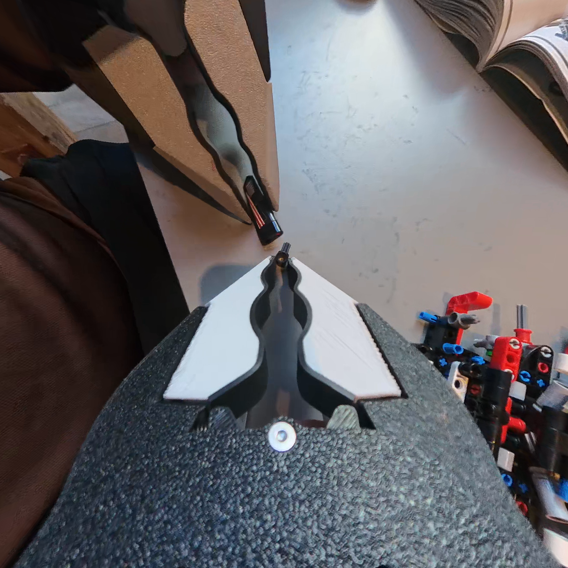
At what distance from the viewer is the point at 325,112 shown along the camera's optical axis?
18.4 centimetres

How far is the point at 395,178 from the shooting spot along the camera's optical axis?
0.173m

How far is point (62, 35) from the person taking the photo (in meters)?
0.095

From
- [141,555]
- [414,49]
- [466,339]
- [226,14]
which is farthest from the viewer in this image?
[414,49]

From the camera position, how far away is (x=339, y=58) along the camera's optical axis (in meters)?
0.196

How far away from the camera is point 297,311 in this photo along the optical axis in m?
0.108

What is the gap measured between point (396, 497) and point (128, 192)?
325 millimetres

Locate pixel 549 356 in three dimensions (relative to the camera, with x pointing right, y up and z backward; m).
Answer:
(0.135, -0.037, -0.121)

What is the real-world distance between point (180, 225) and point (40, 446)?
0.146 meters

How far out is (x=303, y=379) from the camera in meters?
0.074

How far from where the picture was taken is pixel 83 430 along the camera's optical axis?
0.151 metres

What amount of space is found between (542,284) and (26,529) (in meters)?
0.340

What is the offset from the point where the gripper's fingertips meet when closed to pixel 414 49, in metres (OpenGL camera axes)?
(0.111, 0.184, -0.049)

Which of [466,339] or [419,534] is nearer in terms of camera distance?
[419,534]

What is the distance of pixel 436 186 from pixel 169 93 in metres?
0.176

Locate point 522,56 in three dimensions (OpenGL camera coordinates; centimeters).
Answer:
(18.2, 17.4, -18.2)

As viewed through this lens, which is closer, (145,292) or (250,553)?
(250,553)

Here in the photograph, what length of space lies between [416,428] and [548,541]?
0.342ft

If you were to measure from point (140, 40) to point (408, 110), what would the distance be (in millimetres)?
184

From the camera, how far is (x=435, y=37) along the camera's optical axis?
205mm

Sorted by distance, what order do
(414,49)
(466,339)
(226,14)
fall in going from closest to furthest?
(226,14) < (466,339) < (414,49)

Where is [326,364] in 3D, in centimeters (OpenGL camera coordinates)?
(1.3, -2.5, -7.2)

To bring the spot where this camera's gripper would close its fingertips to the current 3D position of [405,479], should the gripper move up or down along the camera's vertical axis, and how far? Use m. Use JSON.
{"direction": "down", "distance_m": 0.051}

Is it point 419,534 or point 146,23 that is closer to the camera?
point 419,534

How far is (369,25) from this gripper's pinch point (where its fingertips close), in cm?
22.7

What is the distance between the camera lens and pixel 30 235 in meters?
0.161

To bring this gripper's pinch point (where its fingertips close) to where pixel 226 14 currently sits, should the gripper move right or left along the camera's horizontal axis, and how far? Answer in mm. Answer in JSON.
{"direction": "left", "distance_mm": 24}
